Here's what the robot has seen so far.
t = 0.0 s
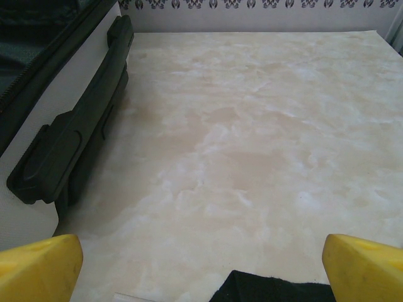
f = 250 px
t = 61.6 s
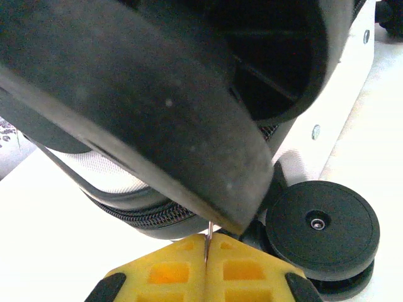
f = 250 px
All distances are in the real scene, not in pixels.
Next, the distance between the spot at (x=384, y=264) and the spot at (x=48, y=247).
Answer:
Straight line: 351 millimetres.
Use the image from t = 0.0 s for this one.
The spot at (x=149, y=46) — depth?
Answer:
Around 382 millimetres.
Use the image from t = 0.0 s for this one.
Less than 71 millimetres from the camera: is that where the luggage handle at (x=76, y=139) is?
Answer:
no
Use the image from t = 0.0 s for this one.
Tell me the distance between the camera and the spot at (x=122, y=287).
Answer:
It's about 156 millimetres away.
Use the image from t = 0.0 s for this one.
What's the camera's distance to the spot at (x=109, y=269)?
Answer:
Close to 164 millimetres.
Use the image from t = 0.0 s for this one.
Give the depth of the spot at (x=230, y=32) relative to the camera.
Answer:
The depth is 409 millimetres.
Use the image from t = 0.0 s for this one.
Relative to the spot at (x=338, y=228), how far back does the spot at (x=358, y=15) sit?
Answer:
About 212 millimetres.
